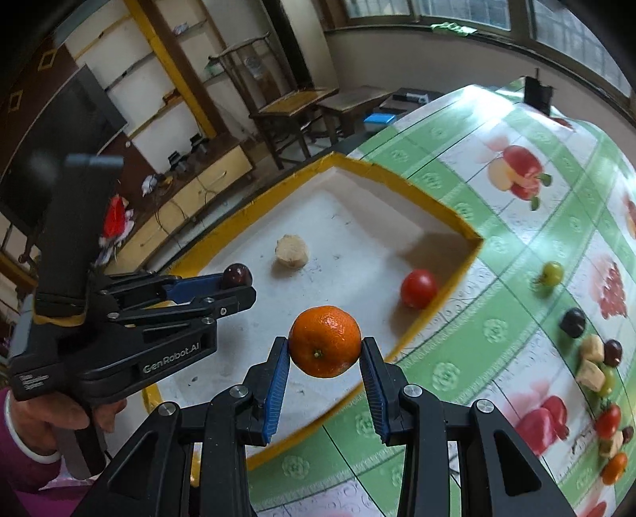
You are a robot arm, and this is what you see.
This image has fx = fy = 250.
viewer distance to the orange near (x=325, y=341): 11 cm
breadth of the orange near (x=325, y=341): 3 cm
